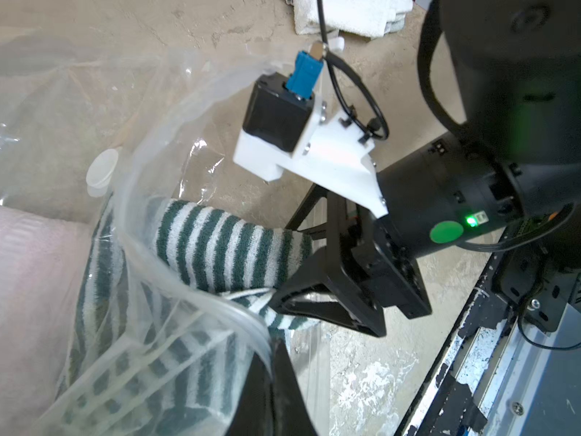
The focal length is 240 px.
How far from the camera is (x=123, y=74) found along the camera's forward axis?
300mm

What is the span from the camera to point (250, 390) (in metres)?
0.069

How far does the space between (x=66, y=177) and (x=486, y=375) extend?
488 millimetres

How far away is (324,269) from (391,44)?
421 mm

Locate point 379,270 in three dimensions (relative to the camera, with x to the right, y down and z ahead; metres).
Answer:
(0.045, 0.025, 0.129)

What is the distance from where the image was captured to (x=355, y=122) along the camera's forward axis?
5.68 inches

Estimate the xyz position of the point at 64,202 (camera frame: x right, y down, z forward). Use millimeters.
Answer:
(-240, -15, 241)

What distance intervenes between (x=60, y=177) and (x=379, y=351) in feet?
1.249

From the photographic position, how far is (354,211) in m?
0.146

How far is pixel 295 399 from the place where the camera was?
66mm

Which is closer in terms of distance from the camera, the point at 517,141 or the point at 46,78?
the point at 517,141

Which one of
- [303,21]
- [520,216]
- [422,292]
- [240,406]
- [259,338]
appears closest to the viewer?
[240,406]

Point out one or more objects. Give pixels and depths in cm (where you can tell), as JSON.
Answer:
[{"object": "folded towel", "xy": [228, 249], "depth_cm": 17.9}, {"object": "round white valve cap", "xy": [101, 172]}]

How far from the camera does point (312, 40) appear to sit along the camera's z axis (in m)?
0.378

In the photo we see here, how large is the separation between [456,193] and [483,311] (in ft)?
0.775

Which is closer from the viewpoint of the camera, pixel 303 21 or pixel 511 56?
pixel 511 56

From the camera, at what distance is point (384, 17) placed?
0.366 meters

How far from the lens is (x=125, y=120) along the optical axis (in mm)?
281
